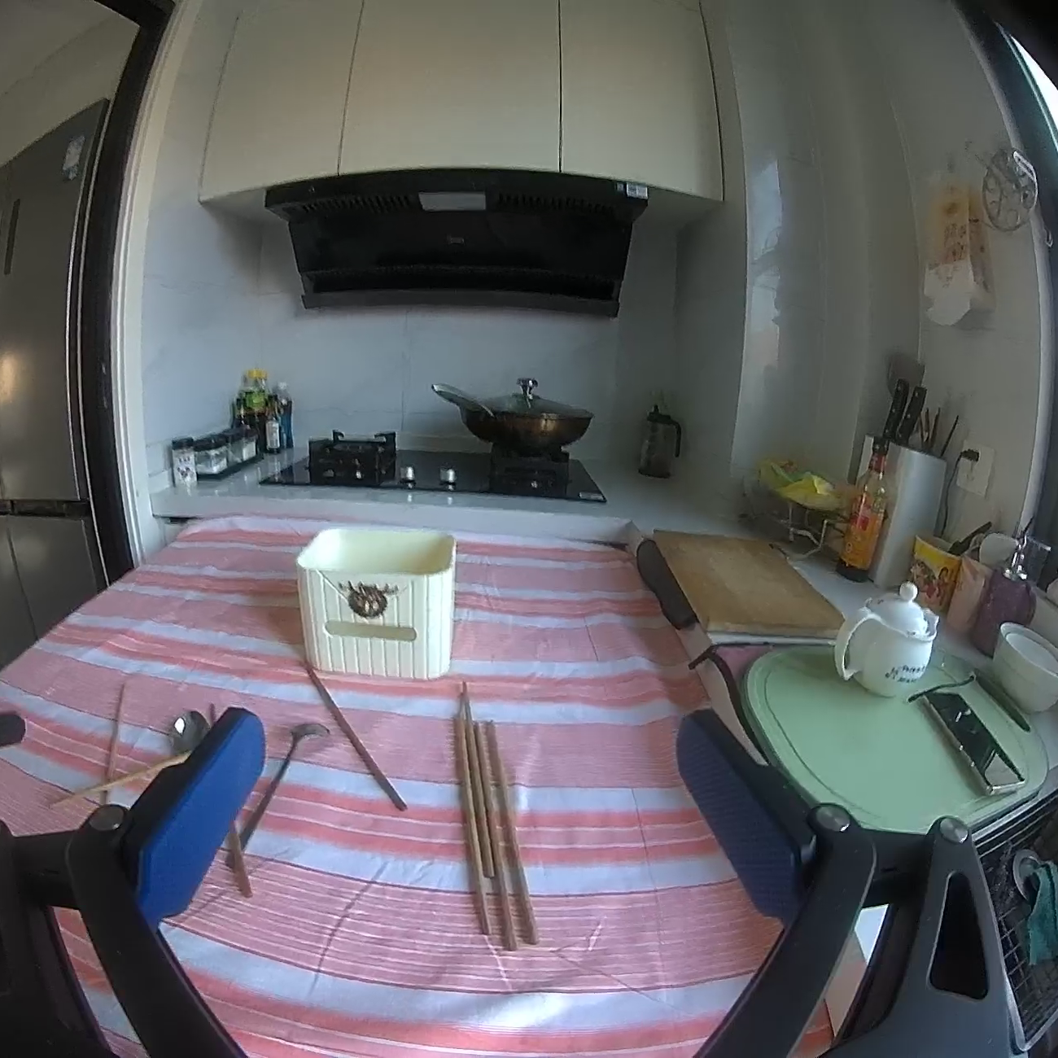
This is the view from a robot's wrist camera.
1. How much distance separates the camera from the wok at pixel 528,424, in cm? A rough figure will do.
105 cm
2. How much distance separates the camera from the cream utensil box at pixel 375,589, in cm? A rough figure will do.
49 cm
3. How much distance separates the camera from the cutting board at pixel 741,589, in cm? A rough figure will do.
59 cm
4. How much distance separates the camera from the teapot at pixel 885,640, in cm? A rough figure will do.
35 cm
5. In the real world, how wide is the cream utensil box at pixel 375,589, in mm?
159 mm
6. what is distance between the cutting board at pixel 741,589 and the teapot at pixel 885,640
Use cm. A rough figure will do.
24 cm
